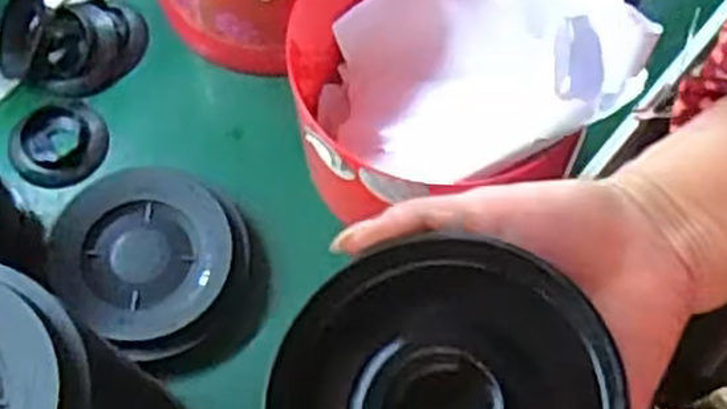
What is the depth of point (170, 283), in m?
0.533
